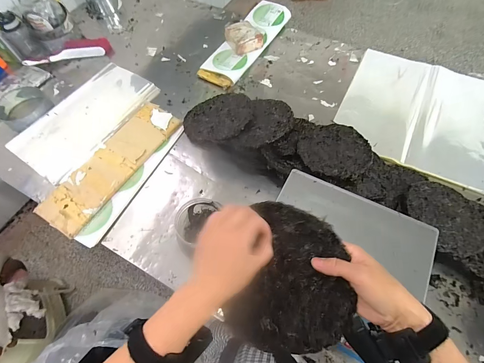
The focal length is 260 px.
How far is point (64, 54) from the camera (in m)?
1.14
